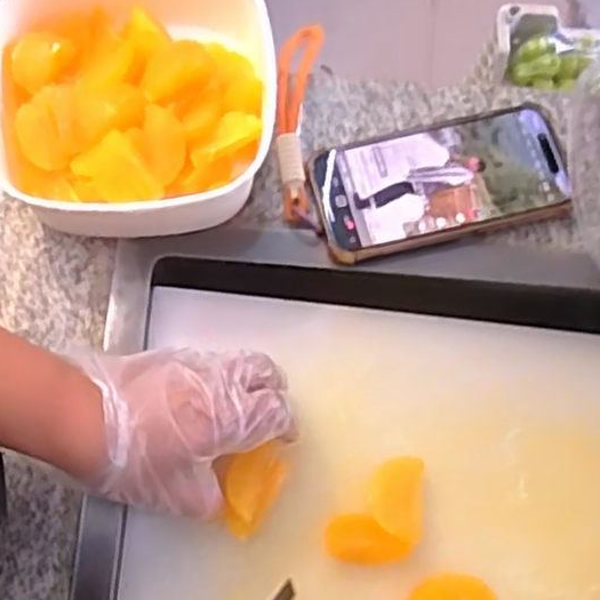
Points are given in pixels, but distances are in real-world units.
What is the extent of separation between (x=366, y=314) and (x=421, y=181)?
8.8 centimetres

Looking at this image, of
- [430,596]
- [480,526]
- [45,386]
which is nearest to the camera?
[45,386]

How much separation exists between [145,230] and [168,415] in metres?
0.159

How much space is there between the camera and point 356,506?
47.3cm

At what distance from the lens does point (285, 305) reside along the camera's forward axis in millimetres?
506

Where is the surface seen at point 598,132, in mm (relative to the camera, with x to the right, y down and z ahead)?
(183, -102, 525)

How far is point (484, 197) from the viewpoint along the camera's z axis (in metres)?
0.496

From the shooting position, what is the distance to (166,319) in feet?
1.598

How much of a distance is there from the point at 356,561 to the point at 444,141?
0.861ft

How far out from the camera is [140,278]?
1.603 ft

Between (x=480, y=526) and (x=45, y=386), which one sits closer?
(x=45, y=386)

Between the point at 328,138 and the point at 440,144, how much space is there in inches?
2.78

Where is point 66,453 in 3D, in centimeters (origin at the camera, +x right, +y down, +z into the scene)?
(-11.3, 7.4, 36.7)

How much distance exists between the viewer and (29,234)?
50.3 centimetres

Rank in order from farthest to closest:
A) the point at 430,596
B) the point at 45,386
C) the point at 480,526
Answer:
the point at 480,526 → the point at 430,596 → the point at 45,386

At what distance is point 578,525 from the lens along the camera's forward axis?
48.4 centimetres

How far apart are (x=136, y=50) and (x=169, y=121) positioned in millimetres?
49

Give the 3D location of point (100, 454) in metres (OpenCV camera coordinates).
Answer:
(-0.097, 0.075, 0.368)

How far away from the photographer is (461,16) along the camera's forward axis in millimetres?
1551

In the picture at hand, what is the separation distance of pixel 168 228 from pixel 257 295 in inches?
2.78

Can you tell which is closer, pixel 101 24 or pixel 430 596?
pixel 430 596

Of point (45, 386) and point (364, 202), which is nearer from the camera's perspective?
point (45, 386)

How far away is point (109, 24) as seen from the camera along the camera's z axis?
0.523 m
